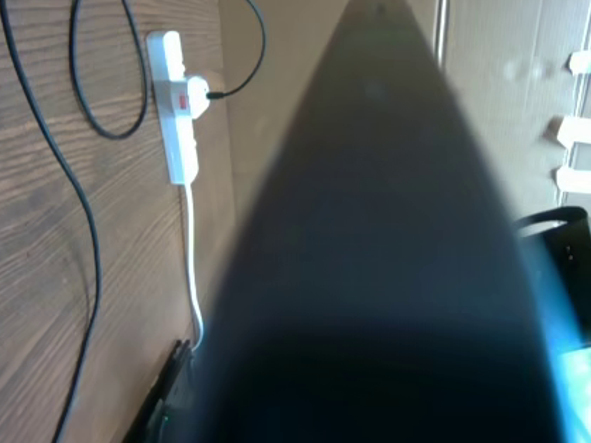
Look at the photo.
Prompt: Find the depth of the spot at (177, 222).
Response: 70.2 centimetres.

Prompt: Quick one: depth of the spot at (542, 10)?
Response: 85.1 centimetres.

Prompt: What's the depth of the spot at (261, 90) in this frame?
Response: 98.2 centimetres.

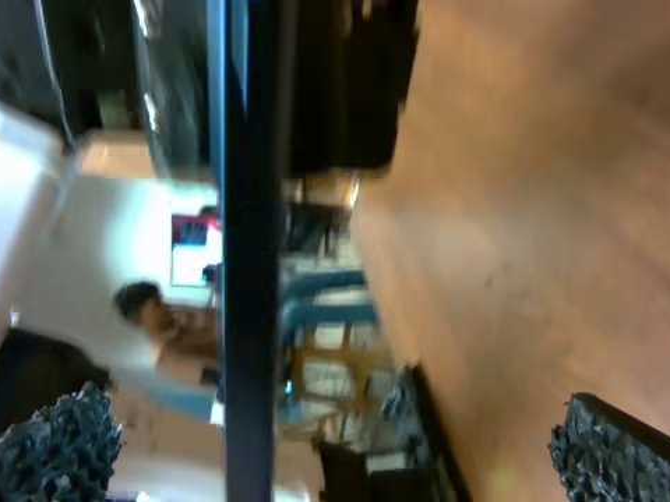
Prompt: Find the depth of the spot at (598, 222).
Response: 31.3 centimetres.

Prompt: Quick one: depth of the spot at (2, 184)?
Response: 19.7 centimetres.

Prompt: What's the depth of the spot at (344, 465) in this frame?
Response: 41.8 centimetres.

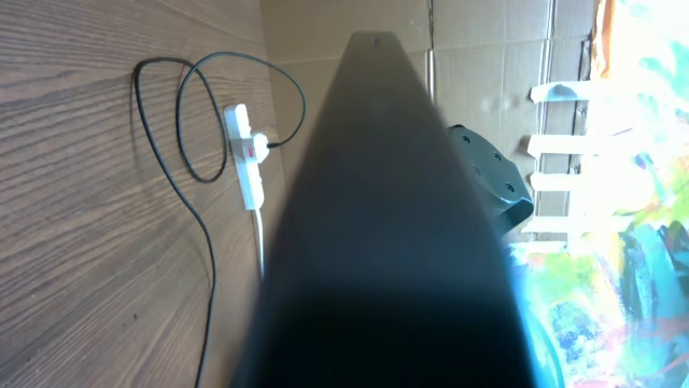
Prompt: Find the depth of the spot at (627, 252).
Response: 110.0 centimetres.

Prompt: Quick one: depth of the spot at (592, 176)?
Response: 102.3 centimetres.

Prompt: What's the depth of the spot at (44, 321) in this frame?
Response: 26.3 centimetres.

